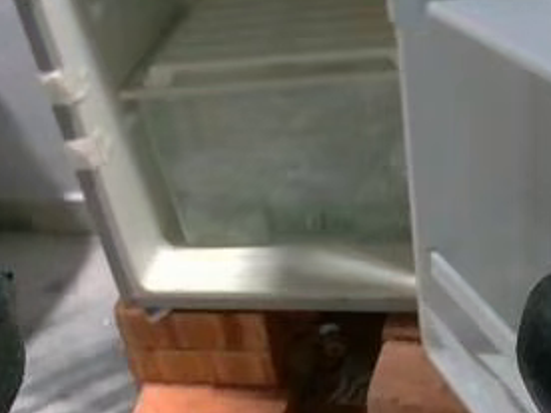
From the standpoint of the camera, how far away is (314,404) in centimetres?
109.5

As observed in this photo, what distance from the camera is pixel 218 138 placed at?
3.081 ft

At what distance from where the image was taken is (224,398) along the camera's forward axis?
1.062m

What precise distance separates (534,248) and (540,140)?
0.091 m

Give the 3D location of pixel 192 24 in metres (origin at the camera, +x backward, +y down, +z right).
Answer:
(-0.993, -0.217, -0.101)

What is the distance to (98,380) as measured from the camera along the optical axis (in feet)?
4.020

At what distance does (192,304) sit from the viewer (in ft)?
3.224

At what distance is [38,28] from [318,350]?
0.592m

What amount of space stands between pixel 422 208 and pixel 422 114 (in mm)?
86

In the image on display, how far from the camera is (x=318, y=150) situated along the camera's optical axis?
3.034 ft

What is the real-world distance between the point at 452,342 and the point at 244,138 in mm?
336

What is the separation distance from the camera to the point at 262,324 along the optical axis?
39.35 inches

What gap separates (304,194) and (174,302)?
0.205 meters

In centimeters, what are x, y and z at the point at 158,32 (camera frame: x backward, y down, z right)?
(-101.9, -21.4, -14.6)

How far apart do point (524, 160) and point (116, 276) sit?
0.543m

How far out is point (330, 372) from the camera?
3.775ft

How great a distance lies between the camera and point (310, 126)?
907 mm

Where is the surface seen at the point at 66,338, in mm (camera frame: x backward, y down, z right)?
(-1320, 218, -345)
